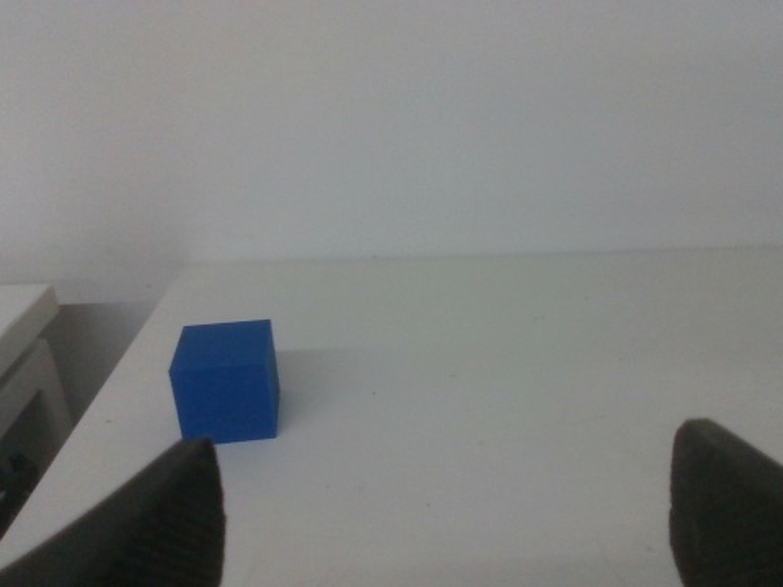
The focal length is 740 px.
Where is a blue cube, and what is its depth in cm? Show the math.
Pixel: (224, 364)
Opposite edges: (220, 323), (228, 440)
Size in pixels = √((228 - 220)² + (440 - 323)²) = 117 px
Physical size ≈ 6.8 cm
Depth = focal length · physical size / size in pixels = 740 · 6.8 / 117 = 43.0 cm
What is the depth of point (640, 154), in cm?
61.6
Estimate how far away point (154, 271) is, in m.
0.666
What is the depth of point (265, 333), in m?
0.426
